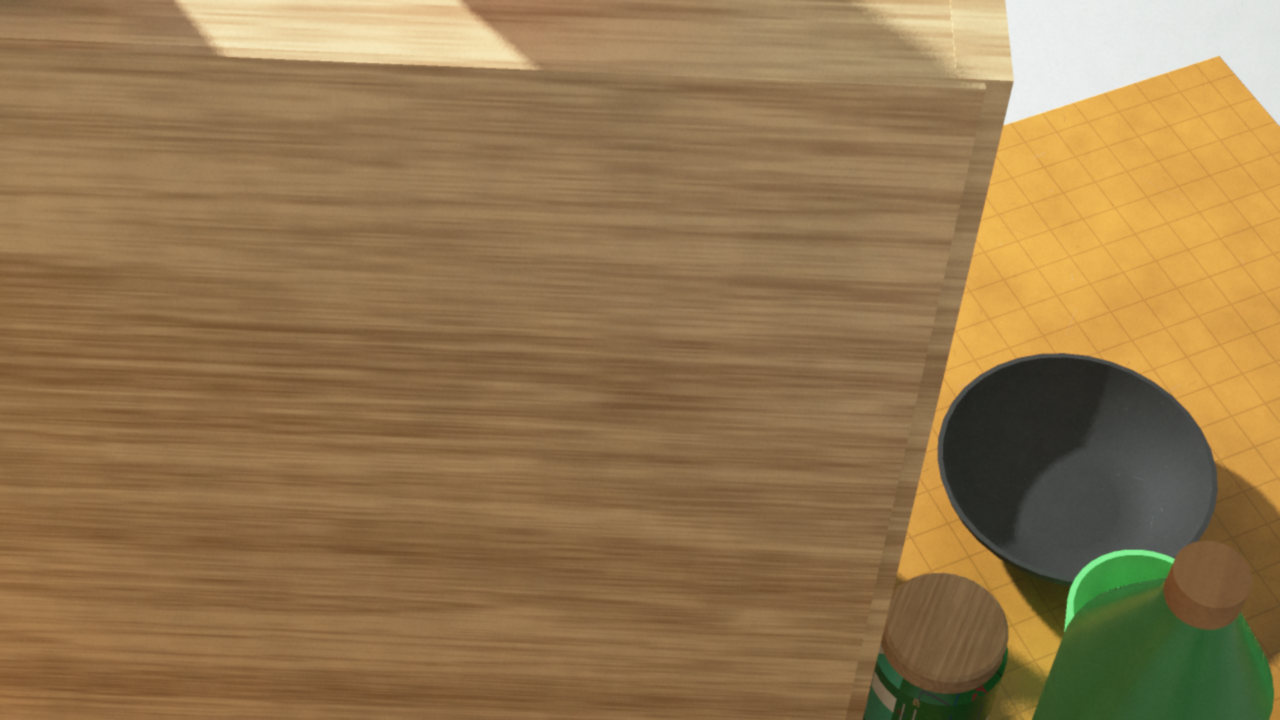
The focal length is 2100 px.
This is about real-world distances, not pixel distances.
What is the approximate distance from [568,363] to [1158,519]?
53.5 cm

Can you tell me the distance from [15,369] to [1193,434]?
67.8 cm

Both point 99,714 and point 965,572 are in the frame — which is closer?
point 99,714

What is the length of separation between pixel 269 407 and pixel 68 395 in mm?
74

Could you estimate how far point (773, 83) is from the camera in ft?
2.074

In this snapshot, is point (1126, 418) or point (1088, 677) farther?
point (1126, 418)

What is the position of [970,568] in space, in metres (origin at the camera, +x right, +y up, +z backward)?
(0.183, -0.116, -1.161)

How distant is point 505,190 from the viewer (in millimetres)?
674

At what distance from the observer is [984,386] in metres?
1.192

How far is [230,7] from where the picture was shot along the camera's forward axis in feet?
2.112

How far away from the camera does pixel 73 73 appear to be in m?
0.639

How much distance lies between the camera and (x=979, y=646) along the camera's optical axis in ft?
3.282

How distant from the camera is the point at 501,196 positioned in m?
0.677

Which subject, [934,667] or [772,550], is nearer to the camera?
[772,550]

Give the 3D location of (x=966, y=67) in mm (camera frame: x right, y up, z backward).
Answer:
(99, 89, -636)

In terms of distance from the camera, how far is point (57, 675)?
0.943 m

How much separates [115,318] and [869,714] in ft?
1.564
